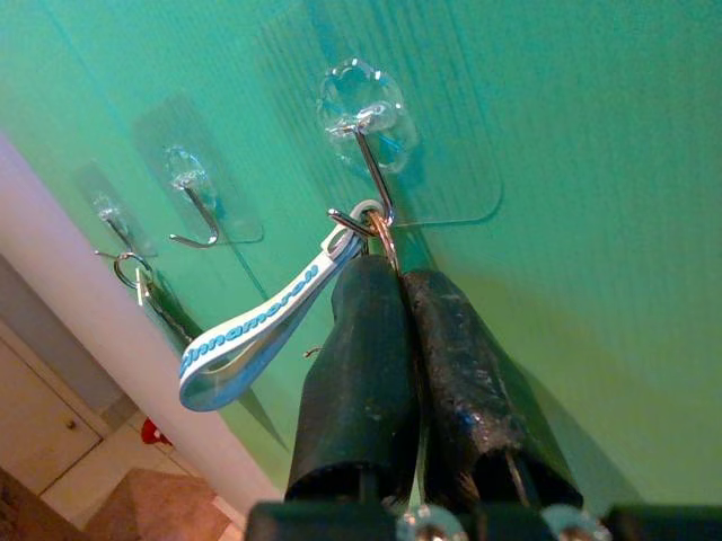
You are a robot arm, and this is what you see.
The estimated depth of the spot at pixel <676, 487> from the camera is 10.9 centimeters.
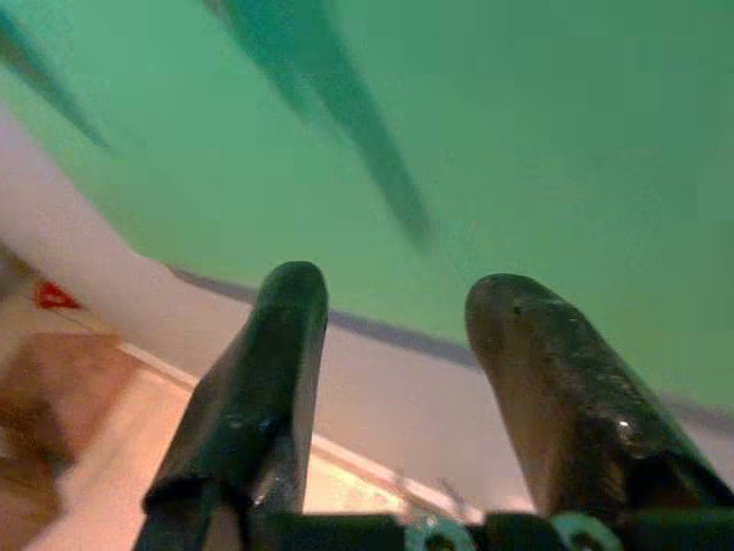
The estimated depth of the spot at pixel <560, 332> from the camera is 7.1 centimeters.
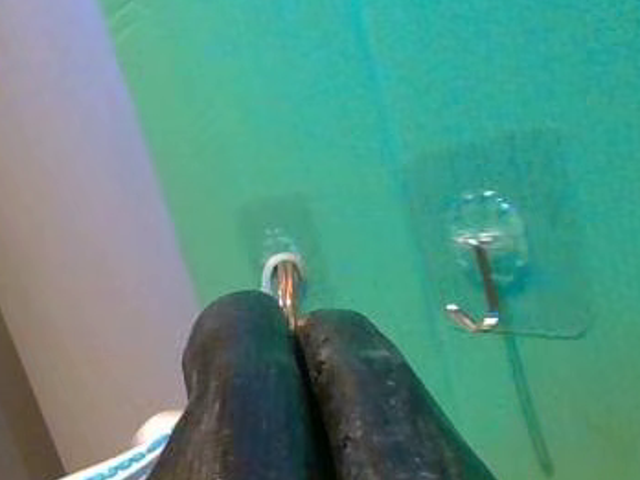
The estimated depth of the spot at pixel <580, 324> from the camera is 18.2 centimeters.
